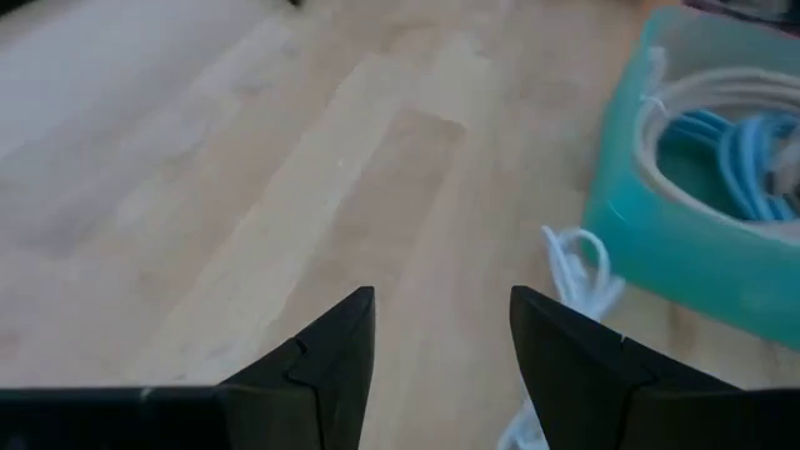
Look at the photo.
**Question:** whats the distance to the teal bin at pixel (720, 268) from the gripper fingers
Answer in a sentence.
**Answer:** The gap from the gripper tips to the teal bin at pixel (720, 268) is around 163 mm.

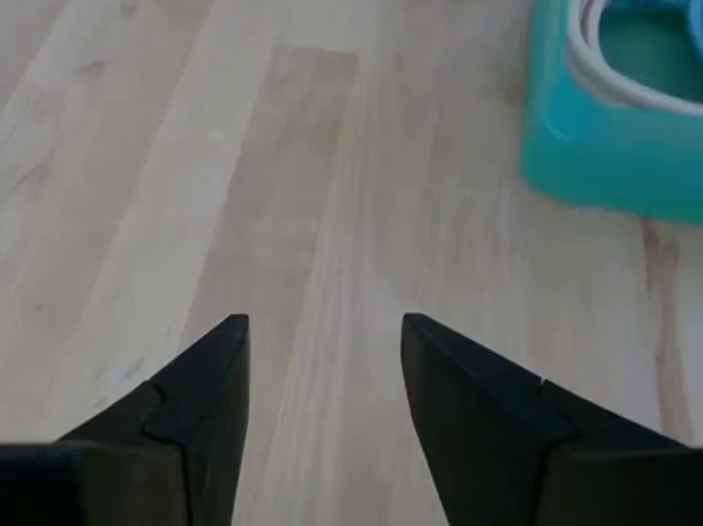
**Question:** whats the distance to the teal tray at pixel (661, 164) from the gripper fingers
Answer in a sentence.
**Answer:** The gap from the gripper tips to the teal tray at pixel (661, 164) is around 179 mm.

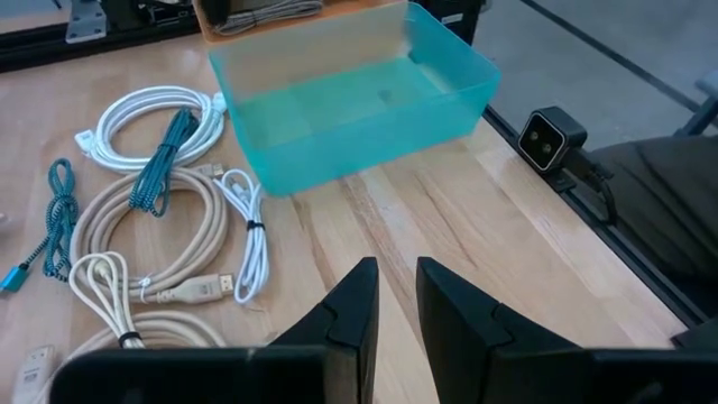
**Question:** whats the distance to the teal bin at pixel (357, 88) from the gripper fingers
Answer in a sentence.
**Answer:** The gap from the gripper tips to the teal bin at pixel (357, 88) is around 375 mm.

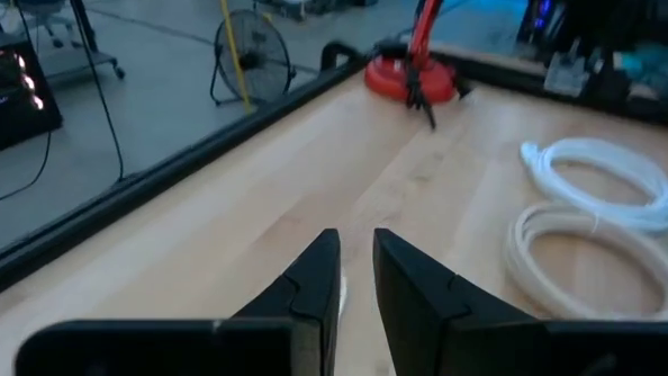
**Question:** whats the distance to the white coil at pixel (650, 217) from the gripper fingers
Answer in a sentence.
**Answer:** The gap from the gripper tips to the white coil at pixel (650, 217) is around 377 mm.

